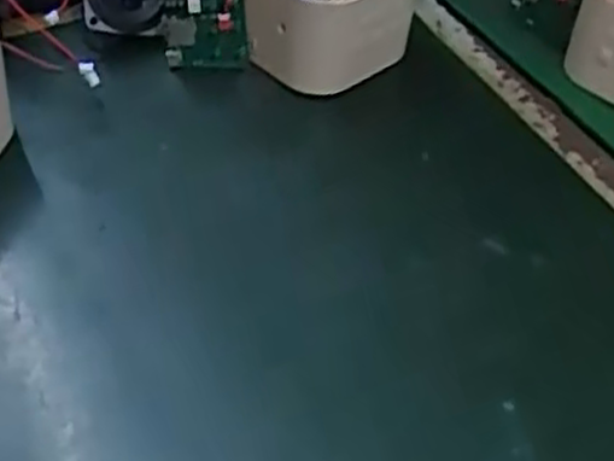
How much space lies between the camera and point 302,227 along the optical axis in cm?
43.6

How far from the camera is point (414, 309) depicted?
412 millimetres

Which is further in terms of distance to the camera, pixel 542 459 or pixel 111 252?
pixel 111 252

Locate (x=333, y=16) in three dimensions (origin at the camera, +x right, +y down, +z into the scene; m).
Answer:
(0.014, -0.111, 0.487)

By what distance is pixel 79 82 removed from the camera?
488 millimetres

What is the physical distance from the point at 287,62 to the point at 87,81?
10.5 cm

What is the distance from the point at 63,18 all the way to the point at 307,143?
163 millimetres

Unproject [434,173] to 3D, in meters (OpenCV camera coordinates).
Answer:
(0.064, -0.029, 0.479)

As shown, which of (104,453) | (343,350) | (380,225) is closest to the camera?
(104,453)

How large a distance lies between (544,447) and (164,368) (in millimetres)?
152

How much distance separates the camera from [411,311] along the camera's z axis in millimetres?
411

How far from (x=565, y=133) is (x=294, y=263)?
180 mm

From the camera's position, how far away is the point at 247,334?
0.390 meters

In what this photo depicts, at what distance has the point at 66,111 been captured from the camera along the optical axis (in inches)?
18.86

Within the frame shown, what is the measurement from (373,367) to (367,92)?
0.190 metres

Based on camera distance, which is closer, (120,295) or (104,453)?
(104,453)

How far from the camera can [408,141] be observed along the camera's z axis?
19.46 inches

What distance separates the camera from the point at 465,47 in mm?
555

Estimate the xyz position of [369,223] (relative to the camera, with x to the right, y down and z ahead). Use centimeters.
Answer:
(2.9, -0.3, 44.8)

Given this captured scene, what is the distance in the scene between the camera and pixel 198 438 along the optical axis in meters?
0.361

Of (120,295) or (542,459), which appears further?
(120,295)

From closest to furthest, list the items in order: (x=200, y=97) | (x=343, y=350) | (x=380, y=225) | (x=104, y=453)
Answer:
1. (x=104, y=453)
2. (x=343, y=350)
3. (x=380, y=225)
4. (x=200, y=97)

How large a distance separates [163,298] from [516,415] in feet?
0.501
